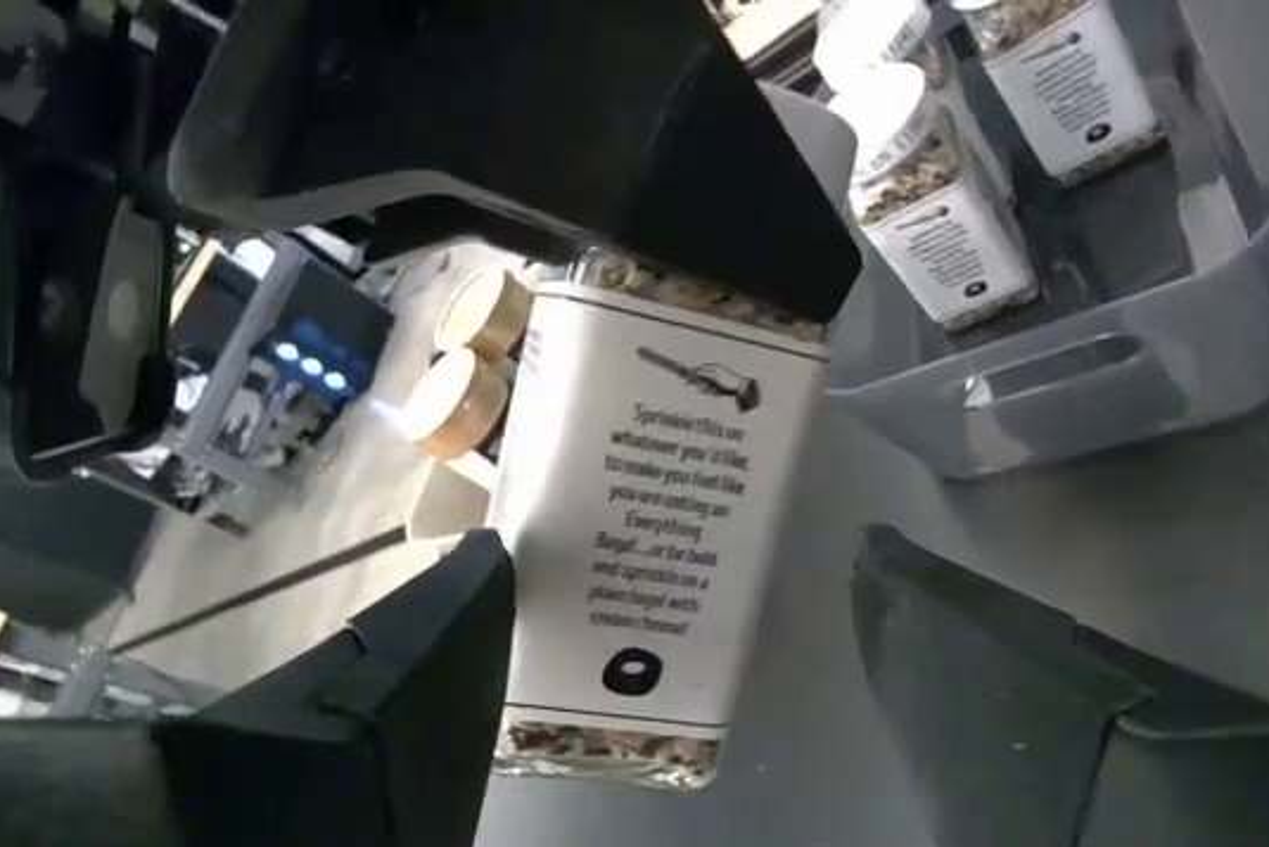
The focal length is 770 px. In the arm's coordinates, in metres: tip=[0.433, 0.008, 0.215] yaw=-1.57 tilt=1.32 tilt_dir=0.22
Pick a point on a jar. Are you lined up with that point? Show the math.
Jar: at (639, 570)
Where the gripper would land if lowered straight down: (680, 567)
Offset right in the picture ≈ -0.006 m
Offset up in the picture ≈ 0.002 m
Picture right, in the arm's axes = (cos(yaw), sin(yaw)) = (cos(-1.57), sin(-1.57)) = (0.001, -1.000)
Picture up, in the arm's axes = (-sin(yaw), cos(yaw)) = (1.000, 0.001)
Move = offset right × picture right + offset up × picture up = -0.006 × (0.001, -1.000) + 0.002 × (1.000, 0.001) = (0.002, 0.006) m
Target = tip + move = (0.433, 0.008) + (0.002, 0.006) = (0.435, 0.014) m
Length of the move = √(0.002² + 0.006²) = 0.006 m
Lined up (within 0.02 m)? 0.006 < 0.02, so yes
